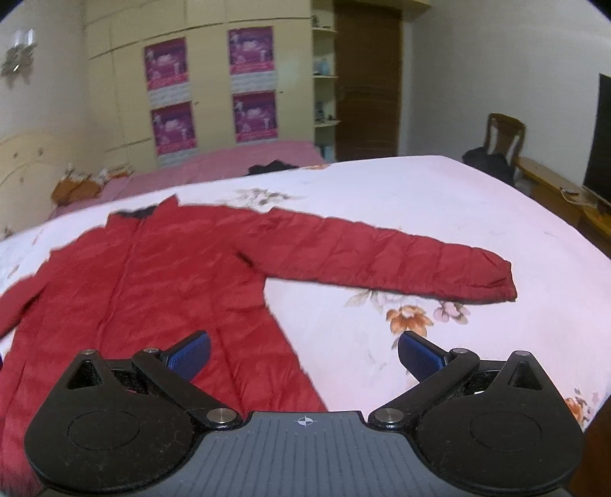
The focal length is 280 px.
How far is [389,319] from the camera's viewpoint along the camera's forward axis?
1.029 ft

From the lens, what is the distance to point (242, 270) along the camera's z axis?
1.290ft

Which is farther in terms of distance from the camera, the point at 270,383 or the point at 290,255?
the point at 290,255

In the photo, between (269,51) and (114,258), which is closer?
(114,258)

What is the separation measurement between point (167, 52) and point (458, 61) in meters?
2.54

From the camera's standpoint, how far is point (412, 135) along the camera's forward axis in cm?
298.3

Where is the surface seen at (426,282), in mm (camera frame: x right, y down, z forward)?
(152, 18, 350)

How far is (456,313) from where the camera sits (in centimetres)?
31.1

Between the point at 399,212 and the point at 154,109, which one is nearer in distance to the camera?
the point at 399,212

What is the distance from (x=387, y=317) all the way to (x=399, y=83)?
10.904ft

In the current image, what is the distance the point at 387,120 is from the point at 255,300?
10.698 feet

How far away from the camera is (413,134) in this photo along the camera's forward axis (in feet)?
9.66

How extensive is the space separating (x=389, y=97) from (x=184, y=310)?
3.32 metres

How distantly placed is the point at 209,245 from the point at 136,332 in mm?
201

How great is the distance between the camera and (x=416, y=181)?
0.66 m

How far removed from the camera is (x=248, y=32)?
1765 millimetres

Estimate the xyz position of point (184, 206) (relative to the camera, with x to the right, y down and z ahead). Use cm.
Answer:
(-25.8, -12.8, 55.2)

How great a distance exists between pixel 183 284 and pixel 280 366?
0.630 feet

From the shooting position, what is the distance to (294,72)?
208.4 cm

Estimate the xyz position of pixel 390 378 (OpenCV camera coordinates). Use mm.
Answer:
(77, 104, 253)

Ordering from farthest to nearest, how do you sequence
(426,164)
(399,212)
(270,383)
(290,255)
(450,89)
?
(450,89), (426,164), (399,212), (290,255), (270,383)

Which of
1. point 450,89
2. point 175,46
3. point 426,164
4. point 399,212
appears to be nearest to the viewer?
point 399,212

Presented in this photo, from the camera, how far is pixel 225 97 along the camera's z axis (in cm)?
209.0
